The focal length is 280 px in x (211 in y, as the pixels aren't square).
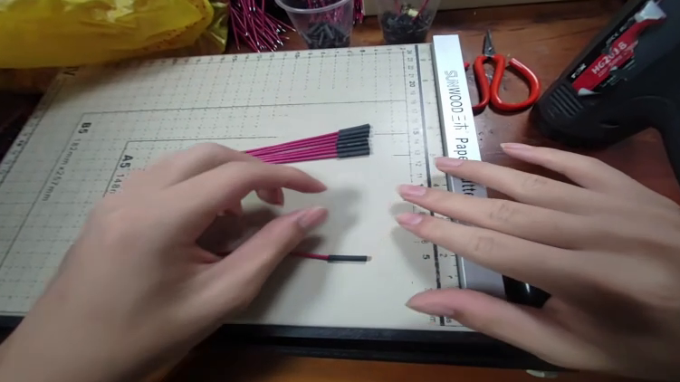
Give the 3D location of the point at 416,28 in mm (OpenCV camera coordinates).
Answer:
(66, -185, 235)

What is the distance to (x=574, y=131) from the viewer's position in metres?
0.176

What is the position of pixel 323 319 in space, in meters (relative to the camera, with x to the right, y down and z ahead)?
(-0.008, 0.082, 0.138)

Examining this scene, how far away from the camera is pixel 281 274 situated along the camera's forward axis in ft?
0.489

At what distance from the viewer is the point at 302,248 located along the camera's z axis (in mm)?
153

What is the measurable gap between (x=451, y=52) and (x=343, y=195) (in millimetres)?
148

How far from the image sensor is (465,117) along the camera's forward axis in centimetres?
16.1

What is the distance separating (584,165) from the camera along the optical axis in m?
0.113

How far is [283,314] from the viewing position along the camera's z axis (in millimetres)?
142

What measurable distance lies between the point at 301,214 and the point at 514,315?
0.320ft

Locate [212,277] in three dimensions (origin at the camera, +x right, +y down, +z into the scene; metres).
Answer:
(-0.046, 0.042, 0.107)

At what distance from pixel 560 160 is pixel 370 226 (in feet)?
0.324

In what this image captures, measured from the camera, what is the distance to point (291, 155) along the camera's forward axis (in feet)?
0.582

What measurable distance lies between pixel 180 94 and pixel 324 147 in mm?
129

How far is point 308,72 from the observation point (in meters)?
0.206

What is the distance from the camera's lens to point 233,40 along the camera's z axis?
0.295 meters

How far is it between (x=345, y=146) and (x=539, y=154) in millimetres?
102

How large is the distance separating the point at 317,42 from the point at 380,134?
157mm
